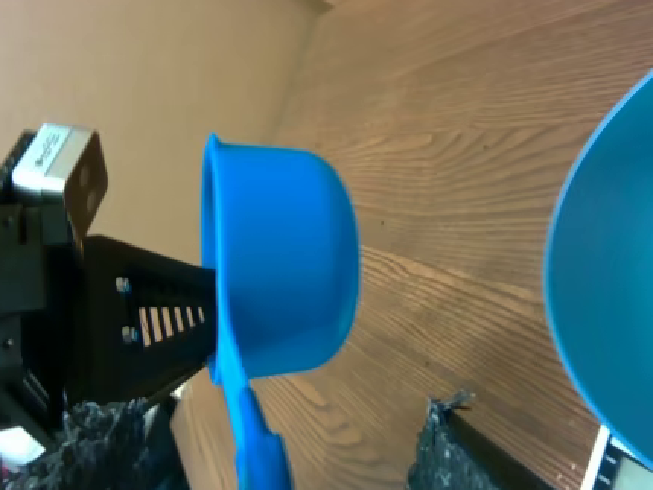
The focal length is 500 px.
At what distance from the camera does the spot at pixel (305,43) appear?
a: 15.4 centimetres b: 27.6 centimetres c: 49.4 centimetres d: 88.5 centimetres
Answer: d: 88.5 centimetres
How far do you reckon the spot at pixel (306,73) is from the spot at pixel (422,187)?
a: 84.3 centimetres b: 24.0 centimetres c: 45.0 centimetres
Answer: c: 45.0 centimetres
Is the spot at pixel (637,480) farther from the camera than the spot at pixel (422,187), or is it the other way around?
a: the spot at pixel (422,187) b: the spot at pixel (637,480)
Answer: a: the spot at pixel (422,187)
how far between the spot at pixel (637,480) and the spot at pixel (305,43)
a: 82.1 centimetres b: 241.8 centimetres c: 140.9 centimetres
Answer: a: 82.1 centimetres
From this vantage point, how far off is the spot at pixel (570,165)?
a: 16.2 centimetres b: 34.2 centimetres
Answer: b: 34.2 centimetres
